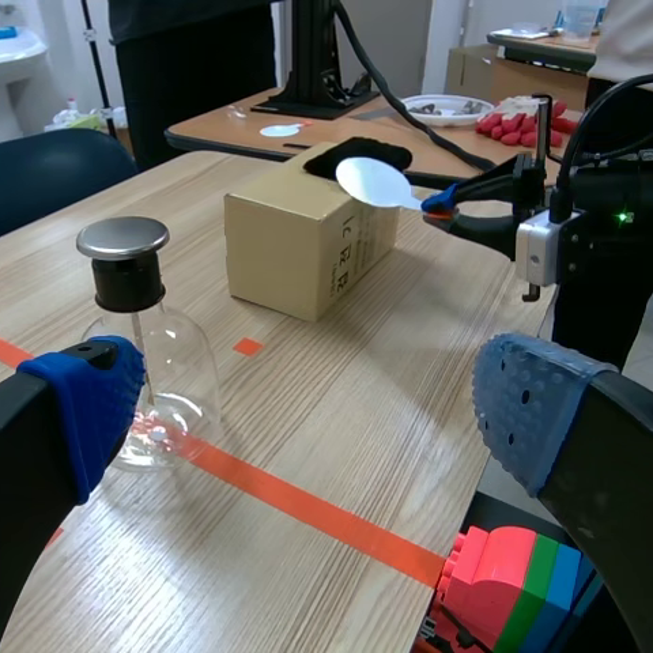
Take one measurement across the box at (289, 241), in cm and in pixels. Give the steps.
Real span ≈ 14.0 cm
Endpoints: (235, 295), (341, 190)
Span in pixels = √((341 - 235)² + (295 - 190)²) = 149 px
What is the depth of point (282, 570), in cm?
29.4
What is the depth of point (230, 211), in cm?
47.0
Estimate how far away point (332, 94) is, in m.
1.110
